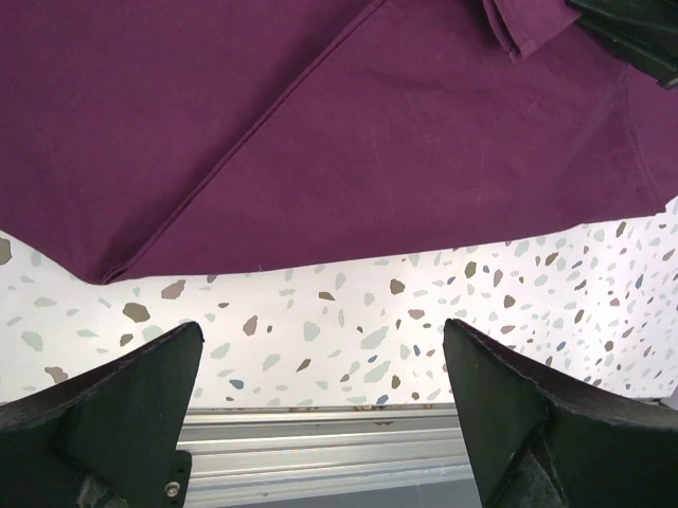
Report fingertip-to-cloth at <186, 138> range. In metres, please. Reply in plain English.
I estimate 0.212 metres.
